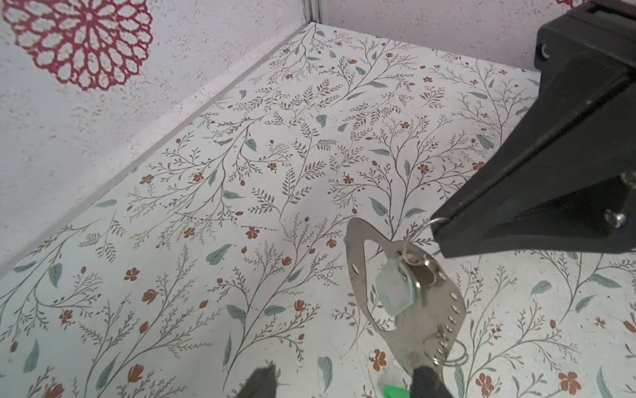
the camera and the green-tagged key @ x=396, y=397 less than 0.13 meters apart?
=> No
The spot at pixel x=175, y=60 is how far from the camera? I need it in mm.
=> Roughly 553 millimeters
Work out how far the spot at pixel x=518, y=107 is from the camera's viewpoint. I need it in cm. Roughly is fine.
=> Roughly 49 centimeters
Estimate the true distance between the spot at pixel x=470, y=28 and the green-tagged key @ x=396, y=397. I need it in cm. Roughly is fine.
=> Roughly 64 centimeters
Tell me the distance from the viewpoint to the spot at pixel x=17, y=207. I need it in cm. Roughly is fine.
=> Roughly 44 centimeters
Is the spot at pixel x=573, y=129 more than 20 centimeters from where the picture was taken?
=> No
